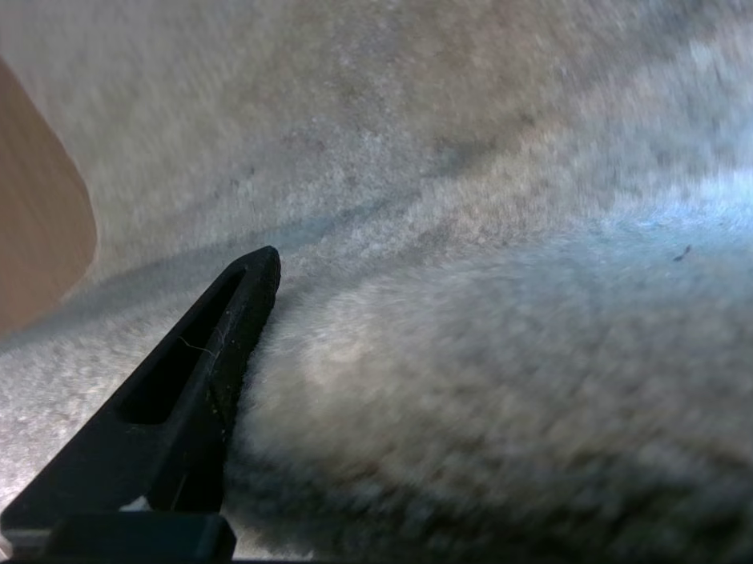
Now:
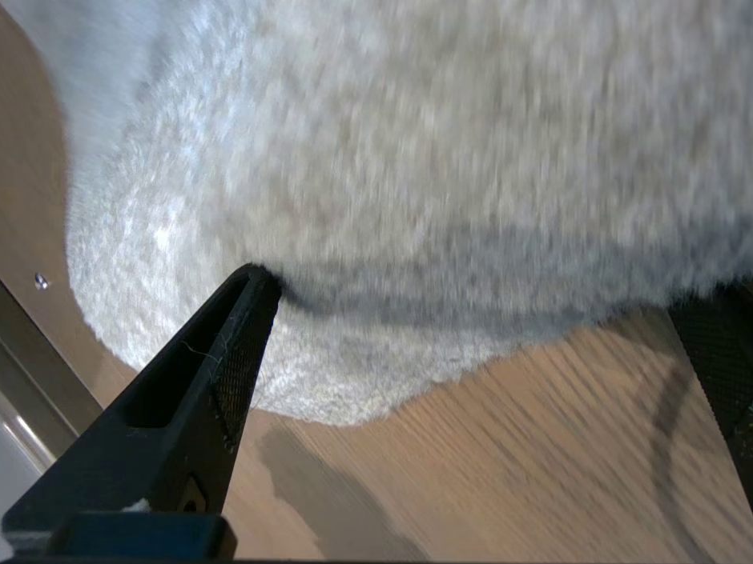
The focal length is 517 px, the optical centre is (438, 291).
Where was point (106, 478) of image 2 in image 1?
on the gripper
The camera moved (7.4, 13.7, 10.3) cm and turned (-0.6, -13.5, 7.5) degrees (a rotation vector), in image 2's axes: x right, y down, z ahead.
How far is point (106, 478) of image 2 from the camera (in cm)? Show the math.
In image 1: it moves with the camera, so can't triangulate
Depth by eye ≈ 6.4 cm
